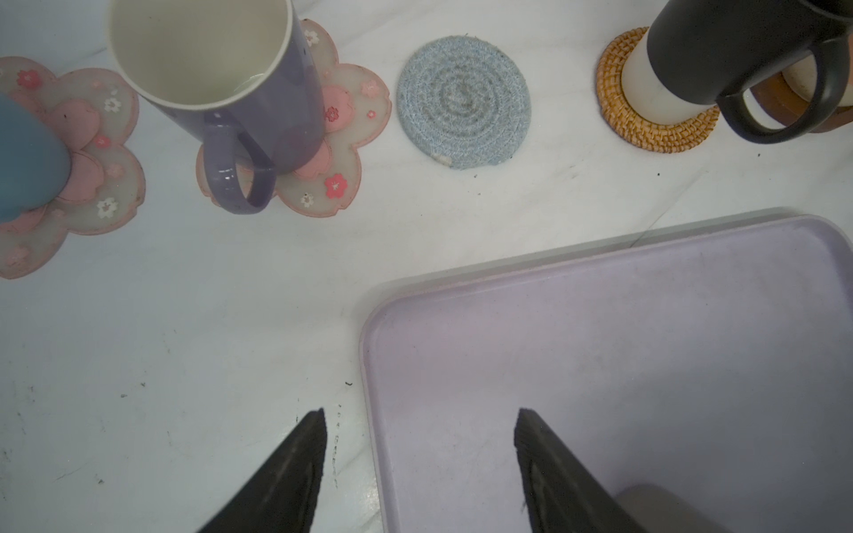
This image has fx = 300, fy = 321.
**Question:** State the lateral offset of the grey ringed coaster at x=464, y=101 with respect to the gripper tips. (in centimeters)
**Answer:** Should be 3.3 centimeters right.

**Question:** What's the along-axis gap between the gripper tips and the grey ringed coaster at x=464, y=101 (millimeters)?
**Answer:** 202 millimeters more.

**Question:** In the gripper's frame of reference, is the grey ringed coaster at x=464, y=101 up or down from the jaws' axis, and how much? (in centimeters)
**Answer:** You'd move 8.5 centimeters up.

